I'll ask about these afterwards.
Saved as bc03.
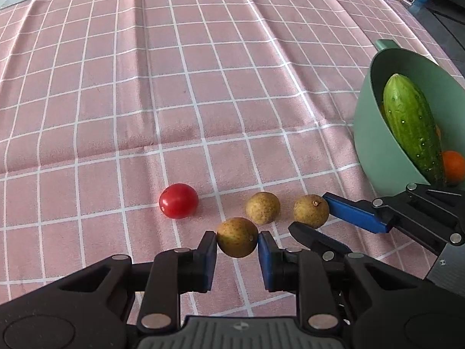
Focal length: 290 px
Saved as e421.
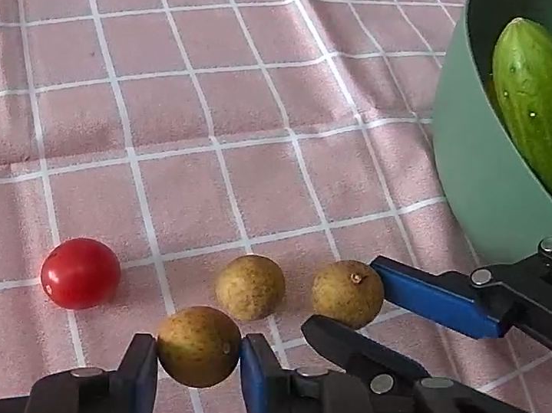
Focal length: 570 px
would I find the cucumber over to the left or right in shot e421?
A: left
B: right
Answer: B
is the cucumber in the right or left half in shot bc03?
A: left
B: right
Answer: B
